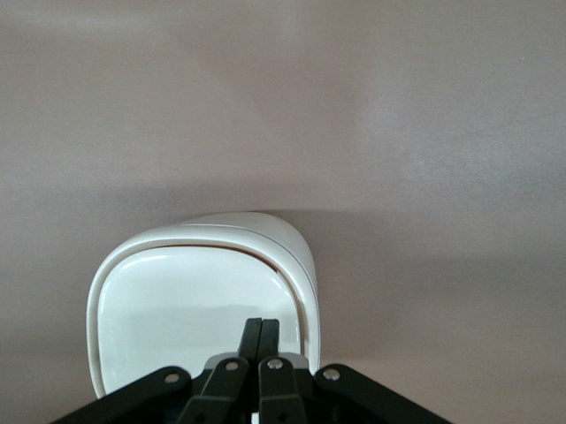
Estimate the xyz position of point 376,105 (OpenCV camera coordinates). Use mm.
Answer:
(77, -92, 292)

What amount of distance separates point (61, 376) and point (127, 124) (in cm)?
27.0

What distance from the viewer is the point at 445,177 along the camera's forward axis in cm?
29.2

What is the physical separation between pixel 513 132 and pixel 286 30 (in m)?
0.211

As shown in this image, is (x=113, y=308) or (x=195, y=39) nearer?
(x=113, y=308)

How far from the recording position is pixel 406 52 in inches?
11.23

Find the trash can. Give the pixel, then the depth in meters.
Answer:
(178, 301), 0.181 meters

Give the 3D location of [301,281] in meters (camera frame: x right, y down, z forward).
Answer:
(0.008, 0.037, 0.183)

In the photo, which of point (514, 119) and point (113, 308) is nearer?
point (113, 308)

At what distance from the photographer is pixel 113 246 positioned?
1.087 feet

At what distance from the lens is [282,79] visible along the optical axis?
0.979 ft

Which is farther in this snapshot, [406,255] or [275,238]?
[406,255]

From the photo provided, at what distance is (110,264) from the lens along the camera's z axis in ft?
0.612

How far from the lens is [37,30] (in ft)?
1.043

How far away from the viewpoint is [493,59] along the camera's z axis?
0.915 feet

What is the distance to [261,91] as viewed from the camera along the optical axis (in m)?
0.301

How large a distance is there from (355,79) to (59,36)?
10.94 inches

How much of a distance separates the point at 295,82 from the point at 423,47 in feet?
0.362
